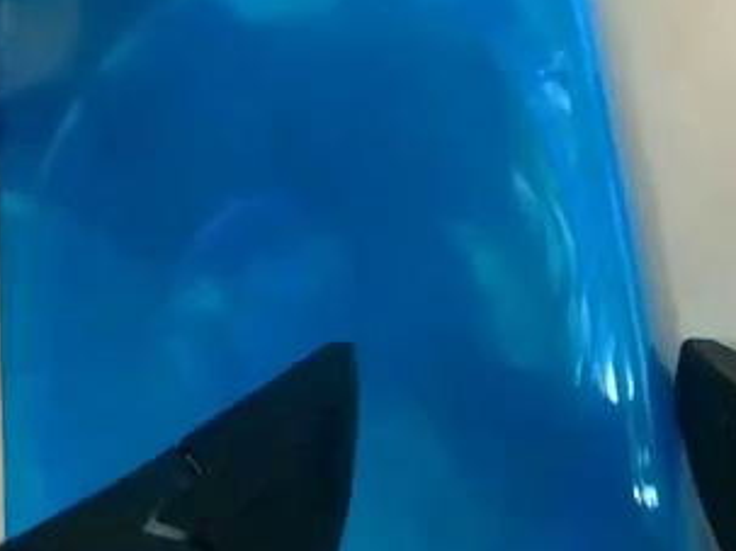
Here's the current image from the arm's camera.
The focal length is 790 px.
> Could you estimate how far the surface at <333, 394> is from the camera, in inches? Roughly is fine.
about 4 in
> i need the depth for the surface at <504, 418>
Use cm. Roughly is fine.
about 12 cm
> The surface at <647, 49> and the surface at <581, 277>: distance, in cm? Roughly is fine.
about 3 cm
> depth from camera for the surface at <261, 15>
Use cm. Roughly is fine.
about 15 cm
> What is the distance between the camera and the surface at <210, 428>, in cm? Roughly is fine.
about 8 cm
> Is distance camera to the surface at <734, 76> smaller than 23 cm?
yep
